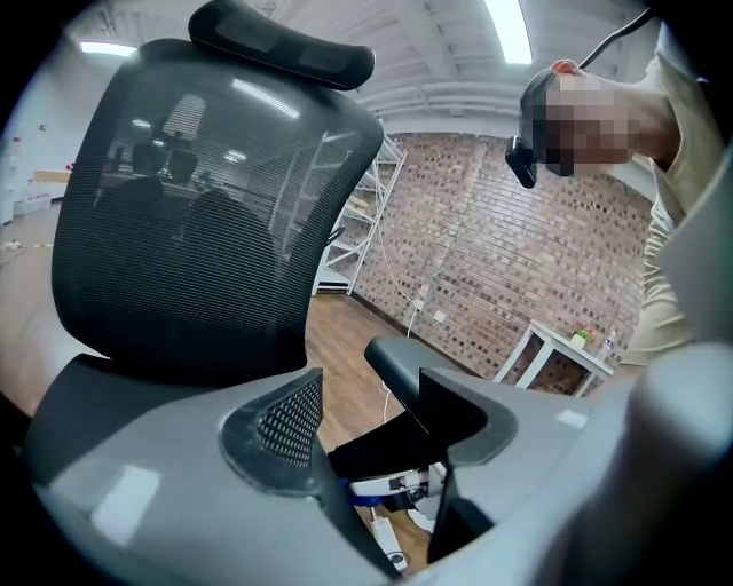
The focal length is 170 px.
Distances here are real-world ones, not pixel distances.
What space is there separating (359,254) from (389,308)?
0.79 meters

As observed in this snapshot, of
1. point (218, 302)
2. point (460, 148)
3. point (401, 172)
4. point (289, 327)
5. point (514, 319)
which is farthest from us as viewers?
point (401, 172)

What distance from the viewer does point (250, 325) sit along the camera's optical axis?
0.700 feet

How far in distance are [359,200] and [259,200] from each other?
6.015ft

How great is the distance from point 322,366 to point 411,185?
198.9 centimetres

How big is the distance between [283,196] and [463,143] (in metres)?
2.19

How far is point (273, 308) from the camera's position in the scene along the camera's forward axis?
0.23 m

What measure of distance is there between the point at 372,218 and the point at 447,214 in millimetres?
889

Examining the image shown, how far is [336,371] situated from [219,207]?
38.52 inches

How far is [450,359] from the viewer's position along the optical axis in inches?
58.67

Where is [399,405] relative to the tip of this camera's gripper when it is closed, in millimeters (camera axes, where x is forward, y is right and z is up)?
(752, 168, -614)

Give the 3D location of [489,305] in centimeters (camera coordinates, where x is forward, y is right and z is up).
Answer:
(131.3, 105.1, -14.5)

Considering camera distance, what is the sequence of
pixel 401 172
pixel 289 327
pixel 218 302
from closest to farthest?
pixel 218 302 → pixel 289 327 → pixel 401 172

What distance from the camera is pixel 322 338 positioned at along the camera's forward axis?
119.6 cm

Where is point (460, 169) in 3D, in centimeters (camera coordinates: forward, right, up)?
(143.9, 95.1, 121.5)

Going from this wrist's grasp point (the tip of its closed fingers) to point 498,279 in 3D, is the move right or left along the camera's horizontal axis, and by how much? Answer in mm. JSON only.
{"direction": "right", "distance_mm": 1110}

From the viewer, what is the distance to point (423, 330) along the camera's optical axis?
167.2 cm

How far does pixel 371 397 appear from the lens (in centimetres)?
85.6

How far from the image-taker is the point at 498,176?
1.23m

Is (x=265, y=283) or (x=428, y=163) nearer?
(x=265, y=283)

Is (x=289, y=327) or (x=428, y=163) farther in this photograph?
(x=428, y=163)

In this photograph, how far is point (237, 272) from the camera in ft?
0.64

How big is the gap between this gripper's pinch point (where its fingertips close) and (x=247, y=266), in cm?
20.6

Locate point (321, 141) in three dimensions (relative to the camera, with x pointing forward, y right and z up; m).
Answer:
(0.216, -0.073, 0.229)

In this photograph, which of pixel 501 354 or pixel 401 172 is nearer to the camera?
pixel 501 354

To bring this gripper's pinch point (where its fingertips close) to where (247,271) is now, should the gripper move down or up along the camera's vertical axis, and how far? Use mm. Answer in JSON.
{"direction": "up", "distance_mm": 75}

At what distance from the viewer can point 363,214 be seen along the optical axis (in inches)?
72.29
